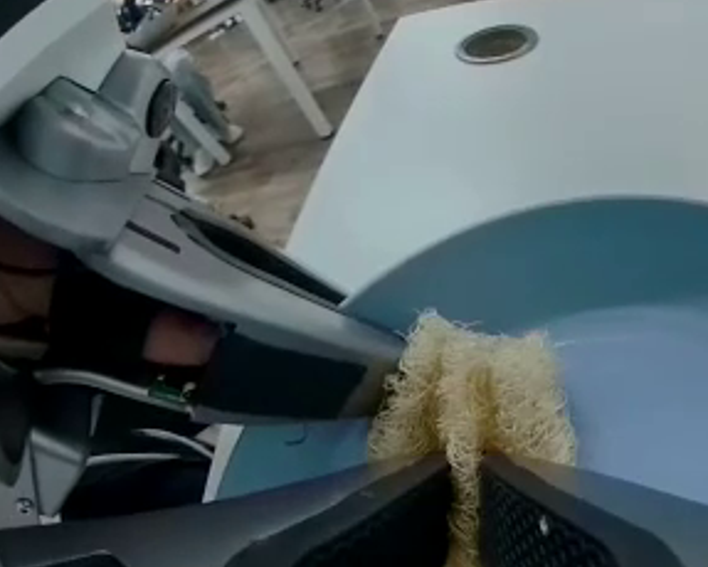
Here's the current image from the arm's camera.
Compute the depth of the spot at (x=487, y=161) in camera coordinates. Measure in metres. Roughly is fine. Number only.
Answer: 0.19
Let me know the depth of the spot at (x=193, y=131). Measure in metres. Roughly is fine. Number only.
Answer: 1.96
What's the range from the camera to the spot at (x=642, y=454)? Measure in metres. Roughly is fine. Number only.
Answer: 0.09
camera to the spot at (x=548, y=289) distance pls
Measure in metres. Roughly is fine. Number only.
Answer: 0.12
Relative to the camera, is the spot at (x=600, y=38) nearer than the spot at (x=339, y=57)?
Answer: yes
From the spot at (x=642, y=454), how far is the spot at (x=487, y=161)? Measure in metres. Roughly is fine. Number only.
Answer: 0.16
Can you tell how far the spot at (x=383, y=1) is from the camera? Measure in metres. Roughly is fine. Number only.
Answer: 2.69
